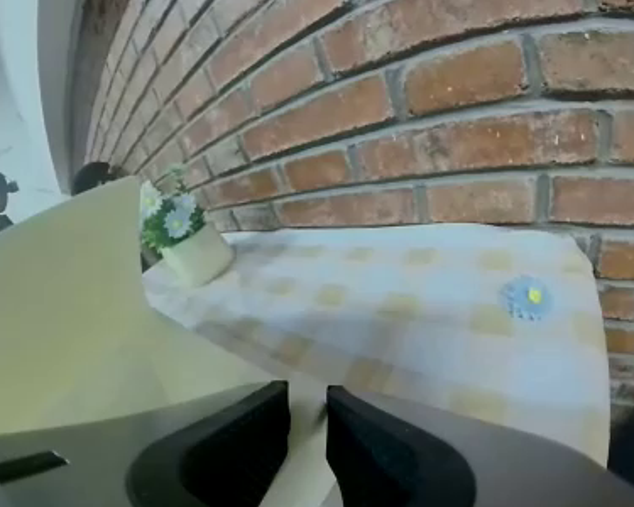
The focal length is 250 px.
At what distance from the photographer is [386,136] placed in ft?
0.809

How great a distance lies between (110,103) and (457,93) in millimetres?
833

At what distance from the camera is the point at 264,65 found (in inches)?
10.49

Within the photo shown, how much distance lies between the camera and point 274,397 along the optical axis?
3.75 inches

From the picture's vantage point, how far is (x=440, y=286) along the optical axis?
8.08 inches

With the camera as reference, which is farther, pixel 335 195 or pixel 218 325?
pixel 335 195

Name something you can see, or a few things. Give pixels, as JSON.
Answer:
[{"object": "raised cover", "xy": [31, 298]}]

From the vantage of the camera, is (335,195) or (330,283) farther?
(335,195)

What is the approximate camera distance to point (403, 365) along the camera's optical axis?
161 mm

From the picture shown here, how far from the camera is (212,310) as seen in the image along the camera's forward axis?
1.033 feet

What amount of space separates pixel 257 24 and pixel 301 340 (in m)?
0.349

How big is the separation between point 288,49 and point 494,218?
0.936 feet

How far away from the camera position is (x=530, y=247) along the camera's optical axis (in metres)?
0.191

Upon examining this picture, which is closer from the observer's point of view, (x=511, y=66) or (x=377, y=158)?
(x=511, y=66)

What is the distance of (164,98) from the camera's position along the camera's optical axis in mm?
403

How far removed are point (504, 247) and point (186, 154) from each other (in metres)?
0.548

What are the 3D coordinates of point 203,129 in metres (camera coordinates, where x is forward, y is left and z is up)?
(0.396, 0.195, 0.215)

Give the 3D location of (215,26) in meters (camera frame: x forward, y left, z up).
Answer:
(0.261, 0.134, 0.304)
